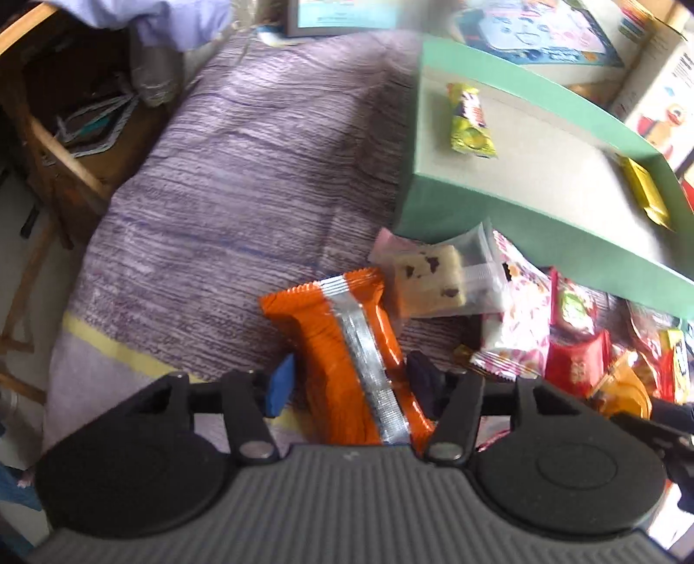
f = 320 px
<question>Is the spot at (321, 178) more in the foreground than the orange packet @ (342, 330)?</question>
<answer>No.</answer>
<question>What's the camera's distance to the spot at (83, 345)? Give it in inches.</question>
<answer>5.8 in.</answer>
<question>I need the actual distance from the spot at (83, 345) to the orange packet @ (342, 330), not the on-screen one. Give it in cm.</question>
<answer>16.6 cm.</answer>
